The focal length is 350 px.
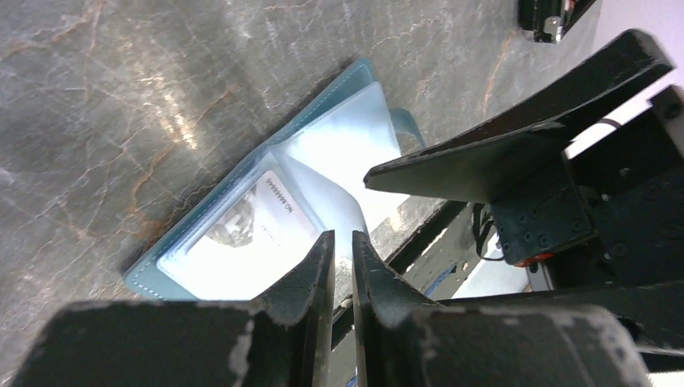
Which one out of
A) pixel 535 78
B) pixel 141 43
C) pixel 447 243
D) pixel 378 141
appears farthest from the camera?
pixel 535 78

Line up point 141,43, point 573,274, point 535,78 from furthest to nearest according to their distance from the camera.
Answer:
point 535,78, point 573,274, point 141,43

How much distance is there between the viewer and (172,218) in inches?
5.87

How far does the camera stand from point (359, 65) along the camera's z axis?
18.8 centimetres

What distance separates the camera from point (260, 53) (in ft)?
0.505

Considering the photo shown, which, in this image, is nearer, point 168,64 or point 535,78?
point 168,64

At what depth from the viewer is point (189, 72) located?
5.34 inches

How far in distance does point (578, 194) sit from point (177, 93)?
17.1 centimetres

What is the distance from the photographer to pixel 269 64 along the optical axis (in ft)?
0.521

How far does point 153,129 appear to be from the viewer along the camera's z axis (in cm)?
13.3

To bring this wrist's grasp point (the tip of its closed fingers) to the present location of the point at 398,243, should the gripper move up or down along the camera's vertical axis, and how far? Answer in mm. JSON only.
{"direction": "down", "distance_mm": 22}

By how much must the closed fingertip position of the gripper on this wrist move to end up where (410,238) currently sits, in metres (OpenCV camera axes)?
(0.061, 0.022, 0.180)

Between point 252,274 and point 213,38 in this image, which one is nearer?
point 213,38

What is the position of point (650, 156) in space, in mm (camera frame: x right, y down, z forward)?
(121, -16, 138)

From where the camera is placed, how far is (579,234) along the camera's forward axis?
0.148 meters

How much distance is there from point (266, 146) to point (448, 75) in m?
0.168

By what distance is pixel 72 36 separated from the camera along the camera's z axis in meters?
0.108

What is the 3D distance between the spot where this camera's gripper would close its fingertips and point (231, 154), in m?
0.064

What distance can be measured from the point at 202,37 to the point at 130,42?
2.6cm

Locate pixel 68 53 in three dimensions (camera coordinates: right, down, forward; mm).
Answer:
(-88, -45, 109)

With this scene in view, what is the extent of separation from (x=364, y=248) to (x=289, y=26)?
0.110 metres

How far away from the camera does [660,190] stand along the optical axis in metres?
0.124

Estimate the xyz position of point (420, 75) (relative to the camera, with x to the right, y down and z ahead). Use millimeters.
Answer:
(50, -83, 241)

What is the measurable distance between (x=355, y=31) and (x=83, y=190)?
0.146 m

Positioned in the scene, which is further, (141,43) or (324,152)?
(324,152)

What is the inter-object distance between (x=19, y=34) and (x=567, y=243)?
0.211 meters

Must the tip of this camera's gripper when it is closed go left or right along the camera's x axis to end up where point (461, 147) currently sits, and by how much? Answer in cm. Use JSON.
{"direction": "right", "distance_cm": 5.2}
